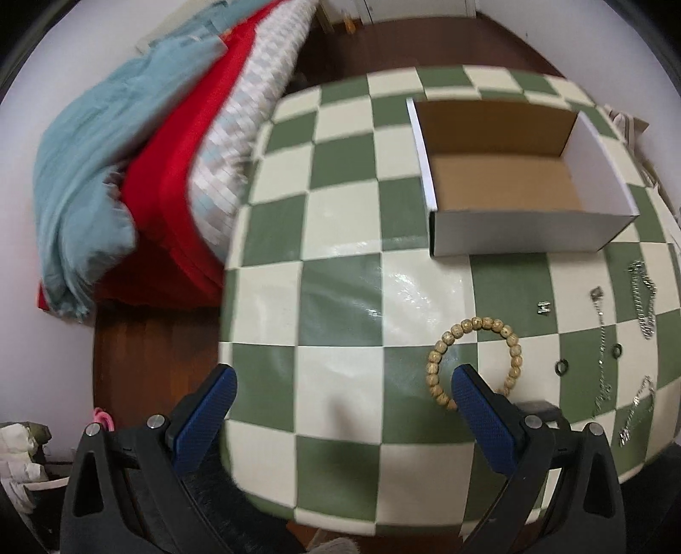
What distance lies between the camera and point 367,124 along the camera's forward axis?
27.4cm

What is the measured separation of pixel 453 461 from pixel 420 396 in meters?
0.065

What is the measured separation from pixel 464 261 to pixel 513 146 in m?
0.146

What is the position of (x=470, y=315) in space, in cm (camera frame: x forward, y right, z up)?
(18.9, 10.1, -2.1)

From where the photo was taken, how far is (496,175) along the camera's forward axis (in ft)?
0.683

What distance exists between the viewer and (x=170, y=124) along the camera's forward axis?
0.379 m

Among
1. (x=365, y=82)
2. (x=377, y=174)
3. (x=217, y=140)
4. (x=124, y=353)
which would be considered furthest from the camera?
(x=124, y=353)

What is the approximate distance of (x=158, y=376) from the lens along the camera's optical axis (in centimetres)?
84.9

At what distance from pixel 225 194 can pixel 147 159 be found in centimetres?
24.6

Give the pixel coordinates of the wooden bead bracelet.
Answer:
(473, 362)

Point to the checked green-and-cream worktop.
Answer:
(340, 272)

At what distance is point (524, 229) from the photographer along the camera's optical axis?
0.149 meters

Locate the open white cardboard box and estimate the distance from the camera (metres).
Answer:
(523, 179), 0.198 metres

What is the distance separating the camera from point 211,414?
80 mm

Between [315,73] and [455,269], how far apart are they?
5.079 ft

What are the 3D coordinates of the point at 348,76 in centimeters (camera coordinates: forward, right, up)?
(100.6, 2.9, 108.2)

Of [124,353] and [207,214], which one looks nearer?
[207,214]

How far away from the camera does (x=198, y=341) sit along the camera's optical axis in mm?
816

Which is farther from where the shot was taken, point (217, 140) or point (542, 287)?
point (217, 140)

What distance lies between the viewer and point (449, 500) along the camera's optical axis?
0.149 m
